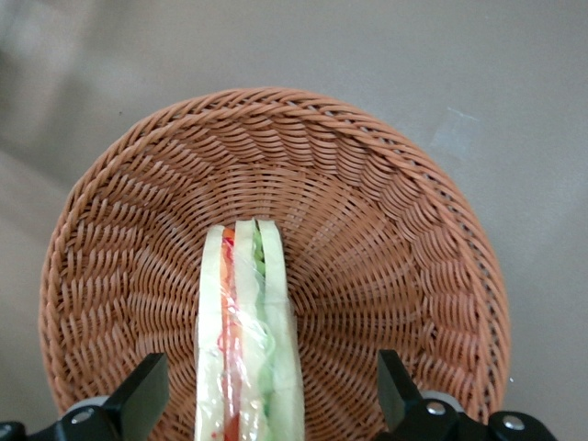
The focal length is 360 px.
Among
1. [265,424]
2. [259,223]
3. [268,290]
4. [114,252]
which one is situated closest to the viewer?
[265,424]

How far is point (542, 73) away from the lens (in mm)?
240

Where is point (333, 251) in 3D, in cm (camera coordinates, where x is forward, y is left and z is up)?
(24.9, -2.6, -1.8)

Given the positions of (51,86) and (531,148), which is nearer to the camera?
(531,148)

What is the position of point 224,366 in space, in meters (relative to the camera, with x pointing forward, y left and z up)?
(0.178, 0.036, -0.070)

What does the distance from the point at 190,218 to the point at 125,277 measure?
7.3 cm

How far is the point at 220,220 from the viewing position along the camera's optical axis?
0.850ft

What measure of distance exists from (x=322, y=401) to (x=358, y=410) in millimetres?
27

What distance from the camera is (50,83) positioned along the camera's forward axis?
29.2 centimetres

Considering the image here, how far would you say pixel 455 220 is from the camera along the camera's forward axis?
194 millimetres

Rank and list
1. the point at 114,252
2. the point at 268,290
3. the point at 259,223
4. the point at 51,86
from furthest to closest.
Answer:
1. the point at 51,86
2. the point at 114,252
3. the point at 259,223
4. the point at 268,290

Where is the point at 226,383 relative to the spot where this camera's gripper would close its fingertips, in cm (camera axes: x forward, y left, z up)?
(1.0, 2.2, -2.5)

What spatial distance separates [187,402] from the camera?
27.2 cm

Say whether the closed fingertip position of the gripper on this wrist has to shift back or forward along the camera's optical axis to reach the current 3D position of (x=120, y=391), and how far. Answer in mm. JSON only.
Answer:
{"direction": "back", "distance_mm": 50}

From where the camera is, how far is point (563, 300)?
0.245m

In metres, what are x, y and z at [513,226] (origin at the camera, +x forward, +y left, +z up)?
(0.247, -0.151, 0.000)

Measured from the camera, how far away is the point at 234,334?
0.613ft

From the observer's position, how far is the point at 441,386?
0.222 m

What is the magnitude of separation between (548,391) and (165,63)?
37.2cm

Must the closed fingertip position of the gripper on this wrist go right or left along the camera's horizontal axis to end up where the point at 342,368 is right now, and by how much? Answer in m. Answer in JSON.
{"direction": "right", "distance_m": 0.045}

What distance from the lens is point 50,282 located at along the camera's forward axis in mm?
234

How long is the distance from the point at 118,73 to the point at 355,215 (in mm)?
220

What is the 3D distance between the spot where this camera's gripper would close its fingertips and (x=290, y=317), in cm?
4.0

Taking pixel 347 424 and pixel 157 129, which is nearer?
pixel 157 129

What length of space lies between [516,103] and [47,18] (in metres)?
0.368

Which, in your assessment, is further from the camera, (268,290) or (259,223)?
(259,223)

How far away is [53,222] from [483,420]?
34.4cm
